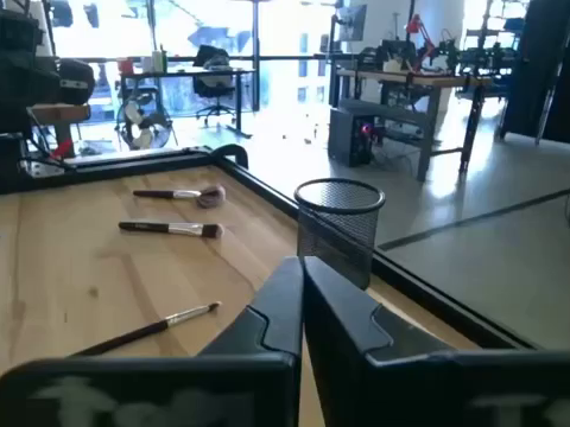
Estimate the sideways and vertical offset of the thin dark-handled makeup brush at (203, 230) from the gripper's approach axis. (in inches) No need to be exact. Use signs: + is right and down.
-4, 6
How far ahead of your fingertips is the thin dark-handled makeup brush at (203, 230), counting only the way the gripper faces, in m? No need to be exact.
0.37
